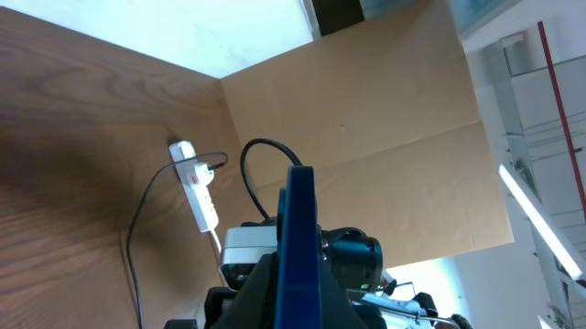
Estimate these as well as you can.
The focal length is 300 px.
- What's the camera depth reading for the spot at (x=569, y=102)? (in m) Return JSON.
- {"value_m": 2.545}
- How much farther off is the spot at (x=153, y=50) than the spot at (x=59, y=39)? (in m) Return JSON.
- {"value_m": 0.212}
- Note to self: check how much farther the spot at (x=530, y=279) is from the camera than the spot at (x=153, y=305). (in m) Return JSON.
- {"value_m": 2.762}
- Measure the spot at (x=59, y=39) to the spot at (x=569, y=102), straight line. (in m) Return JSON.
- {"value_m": 3.462}
